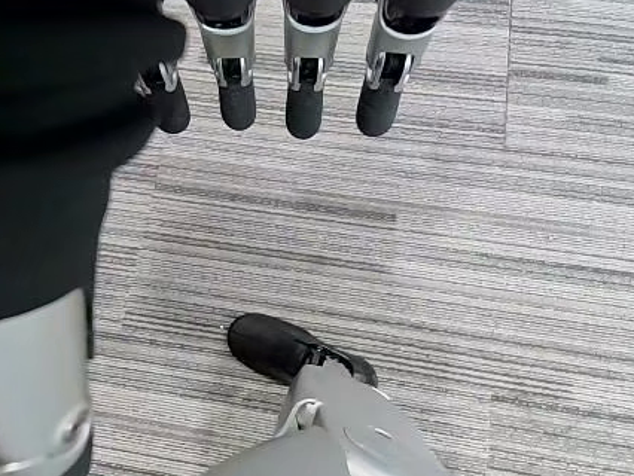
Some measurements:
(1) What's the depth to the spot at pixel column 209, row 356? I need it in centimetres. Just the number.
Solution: 58.1
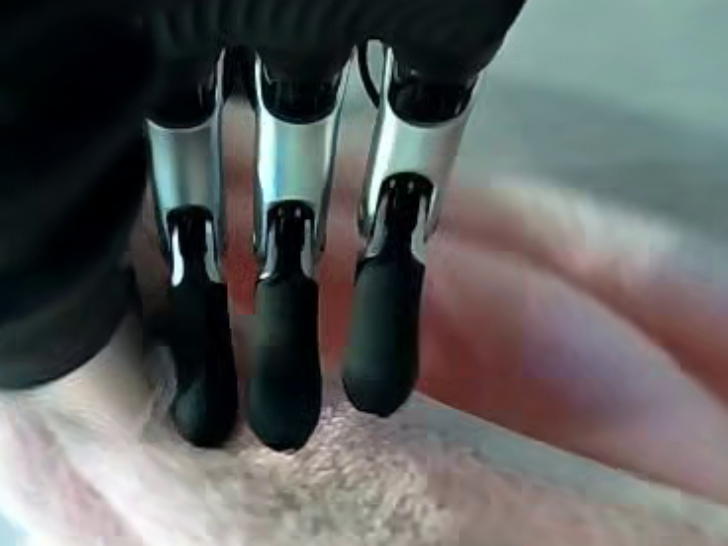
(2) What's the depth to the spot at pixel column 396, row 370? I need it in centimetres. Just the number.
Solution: 13.9
